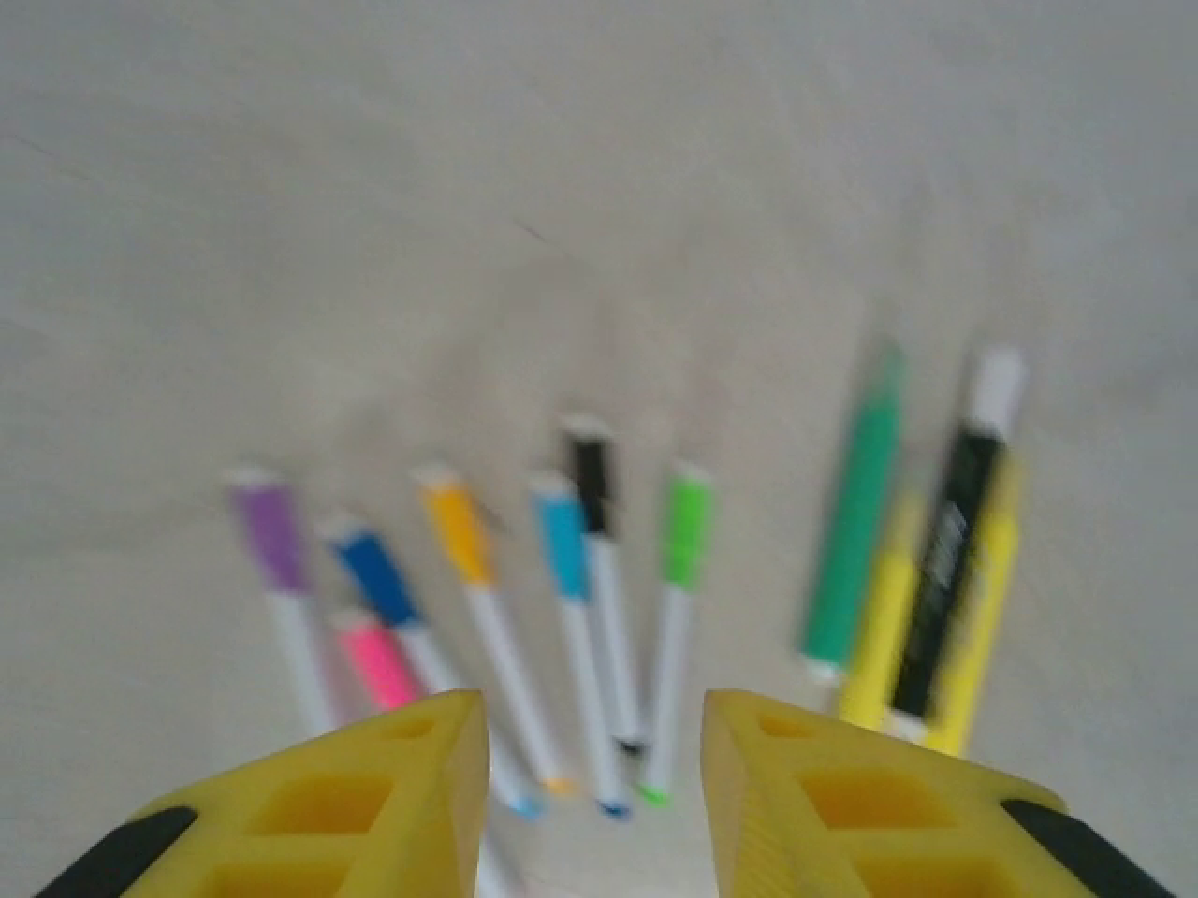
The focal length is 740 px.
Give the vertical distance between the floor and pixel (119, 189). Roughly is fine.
about 0.00 metres

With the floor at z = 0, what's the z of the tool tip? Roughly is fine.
about 0.16 metres

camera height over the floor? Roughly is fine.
about 0.25 metres

